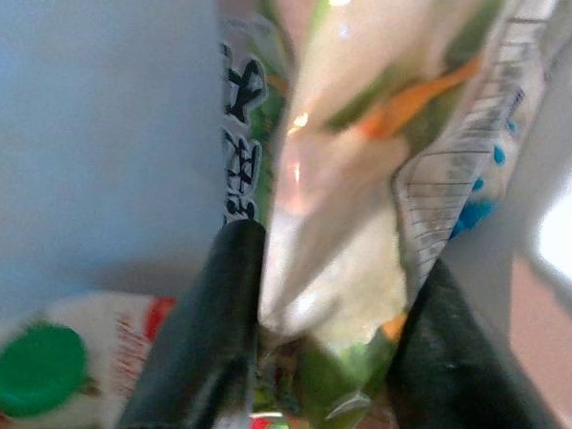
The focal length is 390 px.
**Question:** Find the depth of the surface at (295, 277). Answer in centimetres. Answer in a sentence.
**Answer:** Measured from the camera, the surface at (295, 277) is 6.0 cm away.

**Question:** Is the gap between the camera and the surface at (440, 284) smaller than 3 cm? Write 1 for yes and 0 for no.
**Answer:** 0

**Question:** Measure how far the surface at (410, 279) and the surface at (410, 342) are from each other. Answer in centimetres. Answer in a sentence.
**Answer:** The distance separating the surface at (410, 279) and the surface at (410, 342) is roughly 1.0 cm.

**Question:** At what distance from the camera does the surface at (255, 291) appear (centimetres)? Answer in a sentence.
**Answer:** In this image, the depth of the surface at (255, 291) is roughly 6.5 cm.

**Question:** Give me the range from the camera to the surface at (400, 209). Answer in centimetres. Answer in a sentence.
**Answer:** The camera is separated from the surface at (400, 209) by 5.9 cm.

